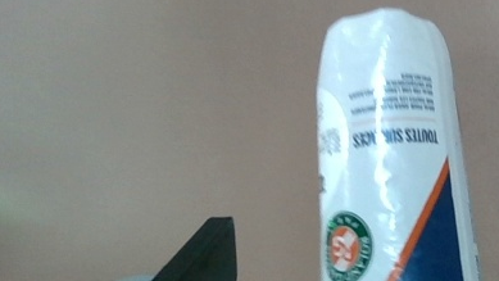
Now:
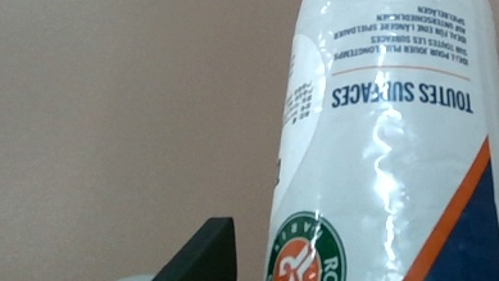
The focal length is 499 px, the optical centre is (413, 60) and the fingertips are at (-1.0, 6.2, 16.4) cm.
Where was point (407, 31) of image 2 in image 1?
[395, 93]
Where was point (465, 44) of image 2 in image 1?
[432, 95]
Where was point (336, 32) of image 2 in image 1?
[350, 94]
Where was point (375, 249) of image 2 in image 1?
[387, 231]
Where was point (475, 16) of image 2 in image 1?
[438, 71]
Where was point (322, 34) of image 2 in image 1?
[341, 93]
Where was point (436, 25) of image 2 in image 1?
[413, 85]
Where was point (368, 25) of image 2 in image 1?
[370, 89]
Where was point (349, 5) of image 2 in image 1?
[356, 73]
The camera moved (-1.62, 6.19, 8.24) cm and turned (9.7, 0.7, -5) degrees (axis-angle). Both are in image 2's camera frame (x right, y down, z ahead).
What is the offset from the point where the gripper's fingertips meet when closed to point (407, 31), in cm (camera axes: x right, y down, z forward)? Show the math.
Same point in image 1: (395, 93)
Lens distortion: small
Corrected for the turn = (395, 93) rotated by (-9.7, -0.7, 5) degrees = (382, 178)
Shift in y = 178 - 31 = 147 px
Pixels from centre = 178 - 60 = 118 px
Depth = (focal length * move down - pixels from centre * move ahead) / shift = (499 * 6.19 - 118 * 8.24) / 147 = (3088.81 - 972.32) / 147 = 2116.49 / 147 = 14.4 cm
Right of the camera = (x - centre x) * depth / focal length = (407 - 413) * 14.4 / 499 = -0.2 cm
Down from the camera = (y - centre y) * depth / focal length = (31 - 60) * 14.4 / 499 = -0.8 cm
From the fingertips = (right, down, depth) - fingertips = (-0.2, -0.8, 14.4) - (-1.0, 6.2, 16.4) = (0.8, -7.0, -2.0) cm
Between the fingers? no
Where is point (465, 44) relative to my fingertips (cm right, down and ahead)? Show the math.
Same point in image 1: (432, 95)
Lens distortion: small
Corrected for the turn = (432, 95) rotated by (-9.7, -0.7, 5) degrees = (419, 183)
Shift in y = 183 - 44 = 139 px
Pixels from centre = 183 - 60 = 123 px
Depth = (focal length * move down - pixels from centre * move ahead) / shift = (499 * 6.19 - 123 * 8.24) / 139 = (3088.81 - 1013.52) / 139 = 2075.29 / 139 = 14.9 cm
Right of the camera = (x - centre x) * depth / focal length = (465 - 413) * 14.9 / 499 = 1.6 cm
Down from the camera = (y - centre y) * depth / focal length = (44 - 60) * 14.9 / 499 = -0.5 cm
From the fingertips = (right, down, depth) - fingertips = (1.6, -0.5, 14.9) - (-1.0, 6.2, 16.4) = (2.6, -6.7, -1.5) cm
Between the fingers? no
